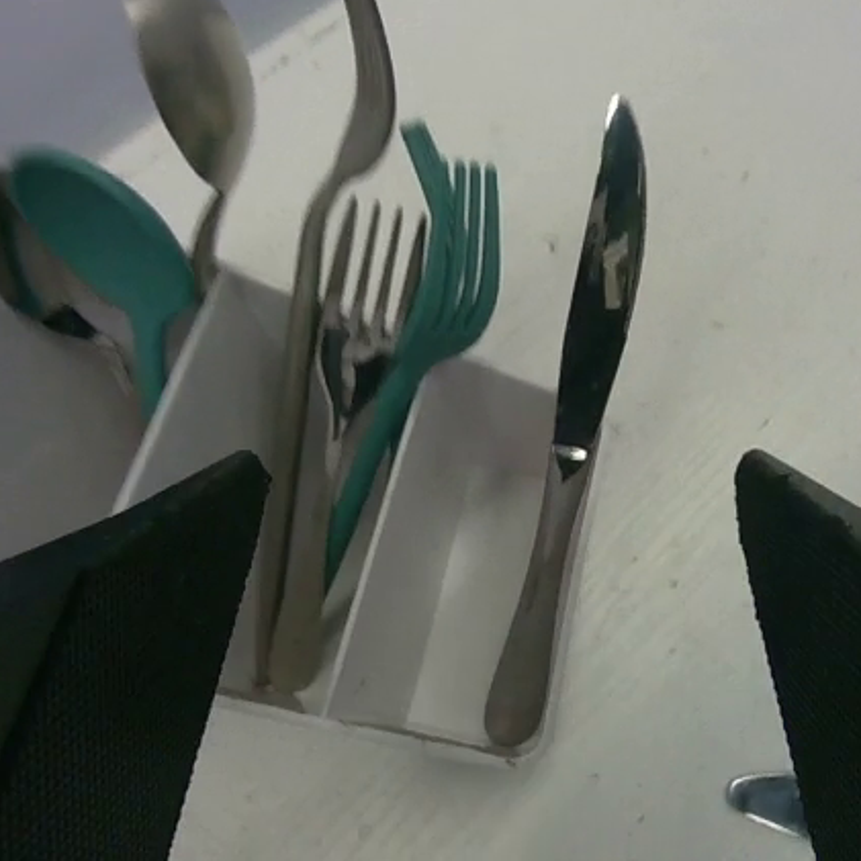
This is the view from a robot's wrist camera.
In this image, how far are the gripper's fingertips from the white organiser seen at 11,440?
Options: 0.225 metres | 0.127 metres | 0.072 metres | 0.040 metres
0.127 metres
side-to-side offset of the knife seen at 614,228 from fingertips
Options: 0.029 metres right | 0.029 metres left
0.029 metres right
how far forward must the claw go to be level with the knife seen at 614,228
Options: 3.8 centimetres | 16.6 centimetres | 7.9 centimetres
7.9 centimetres
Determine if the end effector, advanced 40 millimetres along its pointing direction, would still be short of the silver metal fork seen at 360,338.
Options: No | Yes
Yes
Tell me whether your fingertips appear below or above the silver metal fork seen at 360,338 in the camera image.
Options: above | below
below
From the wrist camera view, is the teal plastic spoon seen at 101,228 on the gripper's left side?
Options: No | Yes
Yes
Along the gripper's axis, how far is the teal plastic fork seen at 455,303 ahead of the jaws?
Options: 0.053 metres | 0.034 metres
0.053 metres
